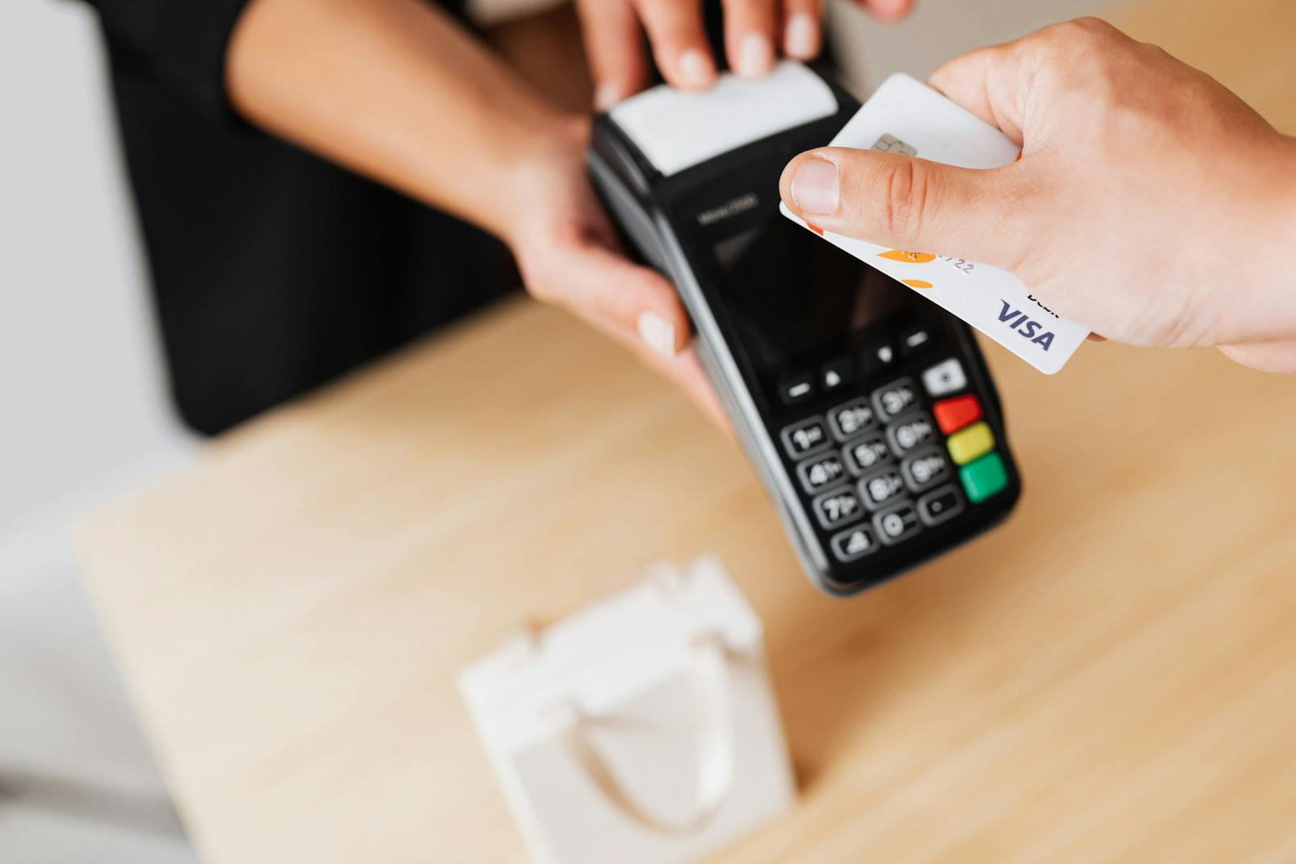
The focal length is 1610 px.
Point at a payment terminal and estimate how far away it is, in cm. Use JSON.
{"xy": [808, 331], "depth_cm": 51.6}
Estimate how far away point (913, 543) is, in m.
0.524
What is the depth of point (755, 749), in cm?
52.4
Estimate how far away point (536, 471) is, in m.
0.679
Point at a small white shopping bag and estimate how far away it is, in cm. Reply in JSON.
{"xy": [635, 733], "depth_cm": 50.4}
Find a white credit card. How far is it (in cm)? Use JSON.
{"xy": [952, 276], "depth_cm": 44.5}
